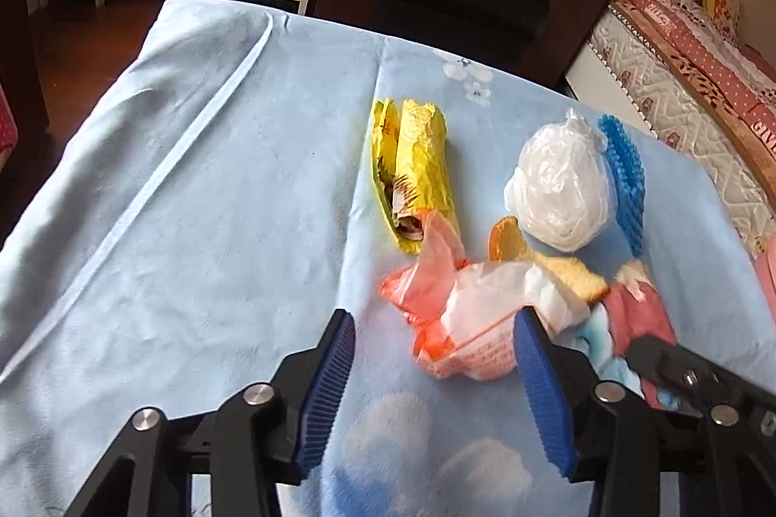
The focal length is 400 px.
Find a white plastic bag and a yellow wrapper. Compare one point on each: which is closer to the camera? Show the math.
White plastic bag: at (561, 196), depth ≈ 18.5 cm
Yellow wrapper: at (408, 140), depth ≈ 20.6 cm
Depths: 18.5 < 20.6
Closer: white plastic bag
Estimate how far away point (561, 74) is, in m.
1.397
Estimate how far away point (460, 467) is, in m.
0.133
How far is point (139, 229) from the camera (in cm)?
14.2
